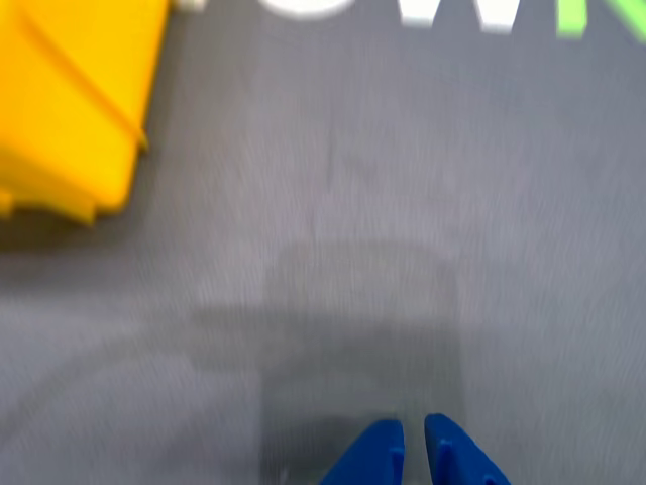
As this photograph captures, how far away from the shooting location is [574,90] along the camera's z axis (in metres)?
0.156

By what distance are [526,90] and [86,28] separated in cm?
17.5

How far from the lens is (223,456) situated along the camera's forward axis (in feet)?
0.407

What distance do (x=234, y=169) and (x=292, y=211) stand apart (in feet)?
0.106

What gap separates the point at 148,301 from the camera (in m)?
0.139

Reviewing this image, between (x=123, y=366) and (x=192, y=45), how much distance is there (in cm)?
14.7

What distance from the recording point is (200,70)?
0.545ft

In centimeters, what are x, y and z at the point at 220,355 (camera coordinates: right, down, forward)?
(-3.8, 4.1, 13.3)

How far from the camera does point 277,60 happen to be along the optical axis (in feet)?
0.543

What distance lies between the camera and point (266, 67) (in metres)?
0.165

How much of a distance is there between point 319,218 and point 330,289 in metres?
0.030

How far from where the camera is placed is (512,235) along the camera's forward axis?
140mm

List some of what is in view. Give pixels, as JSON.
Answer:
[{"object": "white lettering", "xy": [498, 11]}]

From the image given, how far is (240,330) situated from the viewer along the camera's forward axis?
0.135 m

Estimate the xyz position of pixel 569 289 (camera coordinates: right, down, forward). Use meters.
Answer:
(0.095, 0.016, 0.134)

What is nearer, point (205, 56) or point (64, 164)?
point (64, 164)
